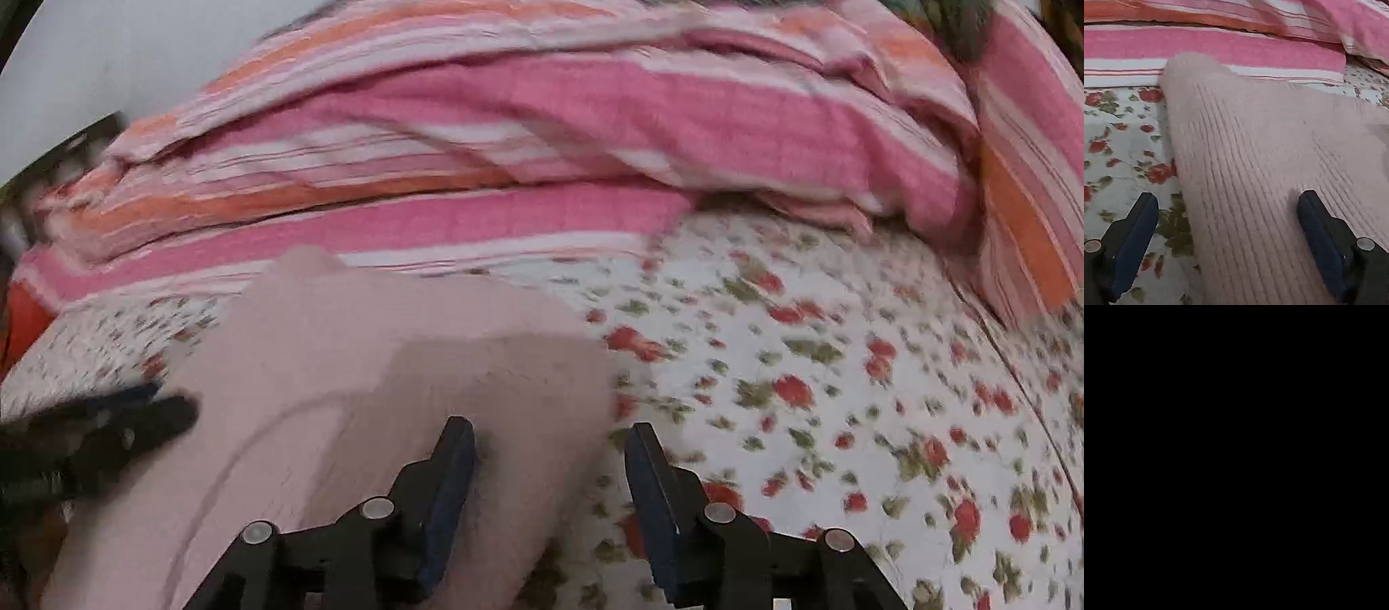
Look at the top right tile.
the pink ribbed garment at (1271, 175) depth estimate = 12.5 centimetres
measured distance the spot at pixel (1211, 253) to the pink ribbed garment at (1271, 175) = 4.9 centimetres
camera proximity the spot at pixel (1211, 253) vs the spot at pixel (1113, 209) = the spot at pixel (1211, 253)
the spot at pixel (1220, 185) depth = 12.0 centimetres
farther item, the spot at pixel (1256, 213) vs the spot at pixel (1255, 44) = the spot at pixel (1255, 44)
the spot at pixel (1167, 271) depth from viewpoint = 11.3 centimetres
line length the spot at pixel (1167, 271) to the spot at pixel (1292, 207) = 7.0 centimetres
